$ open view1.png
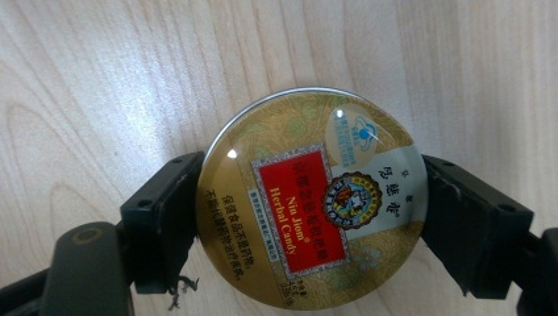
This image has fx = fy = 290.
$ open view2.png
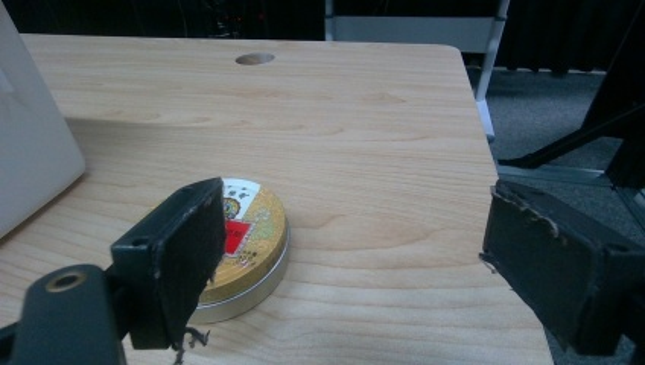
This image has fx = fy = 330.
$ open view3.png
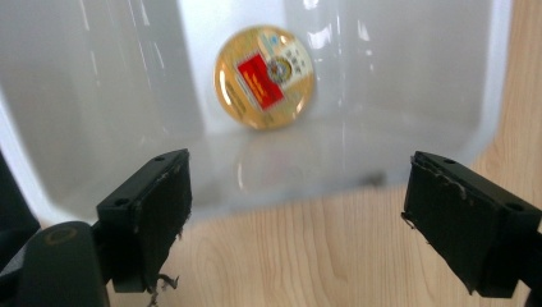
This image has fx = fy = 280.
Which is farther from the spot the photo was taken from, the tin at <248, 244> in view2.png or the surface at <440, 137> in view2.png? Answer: The surface at <440, 137> in view2.png.
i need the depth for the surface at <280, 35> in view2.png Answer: 216.8 cm.
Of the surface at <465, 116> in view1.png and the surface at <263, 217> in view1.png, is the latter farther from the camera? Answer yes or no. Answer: No.
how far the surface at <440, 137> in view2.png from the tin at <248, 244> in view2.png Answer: 17.6 cm.
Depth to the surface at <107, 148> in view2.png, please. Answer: 25.4 cm.
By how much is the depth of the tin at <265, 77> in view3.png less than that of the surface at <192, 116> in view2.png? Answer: 10.7 cm.
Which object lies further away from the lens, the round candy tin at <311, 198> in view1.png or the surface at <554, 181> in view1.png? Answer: The surface at <554, 181> in view1.png.
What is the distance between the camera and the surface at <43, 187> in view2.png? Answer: 19.3 cm.
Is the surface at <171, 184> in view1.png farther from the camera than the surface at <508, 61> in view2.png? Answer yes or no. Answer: No.
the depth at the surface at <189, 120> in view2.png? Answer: 28.7 cm.
